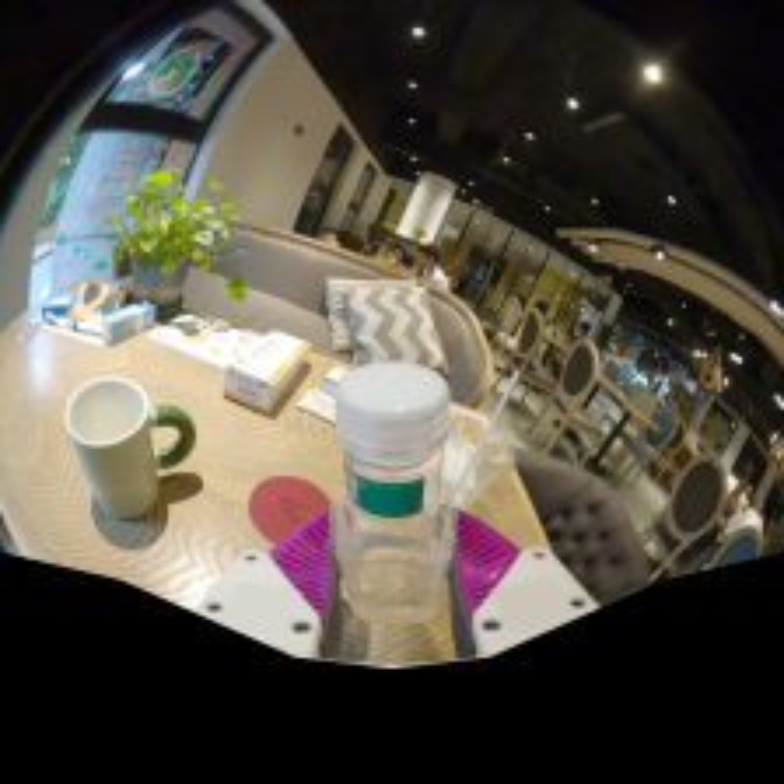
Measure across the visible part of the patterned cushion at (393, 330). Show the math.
Physical size ≈ 35.3 cm
Edge pixels: (351, 330), (435, 330)
Apparent size = 435 - 351 = 84 px
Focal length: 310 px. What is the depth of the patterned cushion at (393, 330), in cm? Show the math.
Depth = focal length × physical size / apparent size = 310 × 35.3 / 84 = 130.3 cm
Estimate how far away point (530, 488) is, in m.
0.76
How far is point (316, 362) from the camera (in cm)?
56.5
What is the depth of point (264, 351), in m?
0.41
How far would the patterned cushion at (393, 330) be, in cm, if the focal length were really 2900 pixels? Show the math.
Depth = focal length × physical size / apparent size = 2900 × 35.3 / 84 = 1218.7 cm
